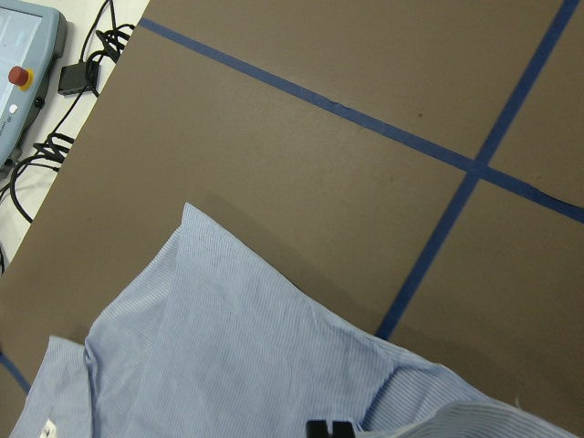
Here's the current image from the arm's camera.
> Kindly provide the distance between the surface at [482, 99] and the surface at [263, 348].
Approx. 25.6 centimeters
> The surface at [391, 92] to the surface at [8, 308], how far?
Approx. 47.5 centimeters
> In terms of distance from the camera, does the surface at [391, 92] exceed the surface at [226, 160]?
No
